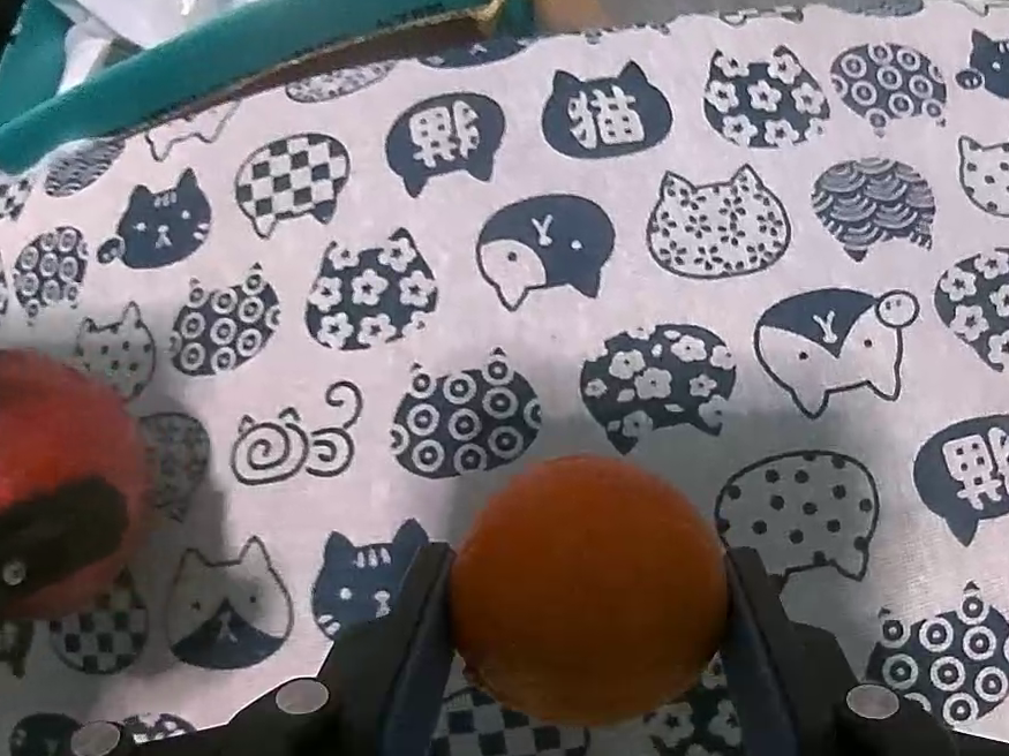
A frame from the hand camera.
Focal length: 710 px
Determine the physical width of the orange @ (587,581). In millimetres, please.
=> 42 millimetres.
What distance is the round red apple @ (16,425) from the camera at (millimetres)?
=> 121 millimetres.
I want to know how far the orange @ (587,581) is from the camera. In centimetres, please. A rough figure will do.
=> 10 centimetres.
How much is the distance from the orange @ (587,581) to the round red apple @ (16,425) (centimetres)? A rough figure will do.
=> 13 centimetres.
